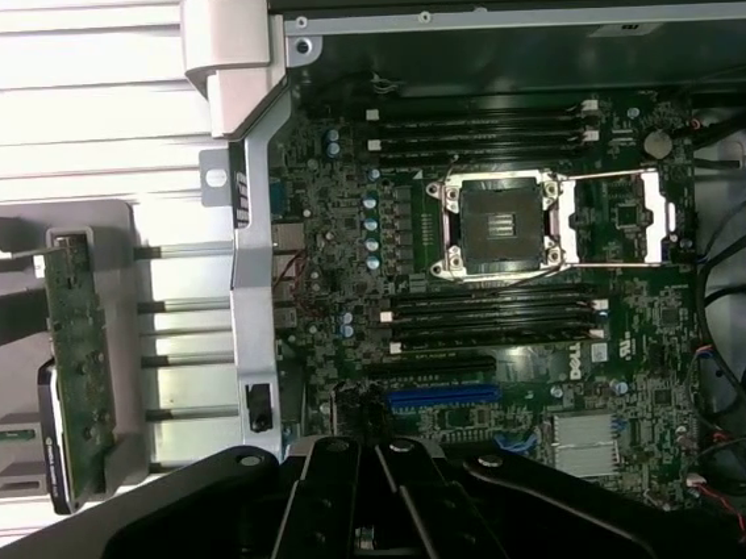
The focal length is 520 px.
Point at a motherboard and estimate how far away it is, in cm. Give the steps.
Position in the image: (484, 257)
Edge pixels: (478, 97), (490, 440)
Size in pixels = sqrt((490 - 478)**2 + (440 - 97)**2) = 343 px
Actual size ~ 24.1 cm
Distance from the camera = focal length * actual size / size in pixels = 520 * 24.1 / 343 = 36.5 cm
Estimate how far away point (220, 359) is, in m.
0.377
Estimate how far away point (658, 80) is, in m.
0.345
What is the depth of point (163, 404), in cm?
37.8
